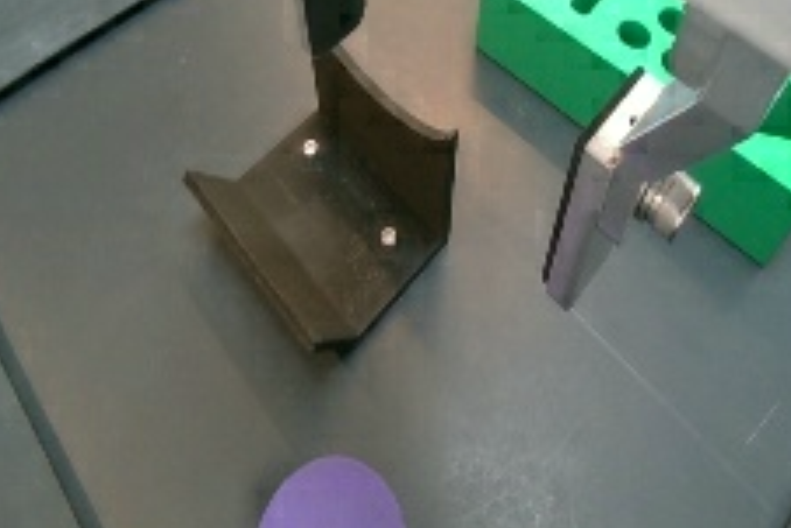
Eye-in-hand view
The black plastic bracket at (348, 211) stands 6.1 centimetres high.
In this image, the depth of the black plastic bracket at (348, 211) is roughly 34.6 centimetres.
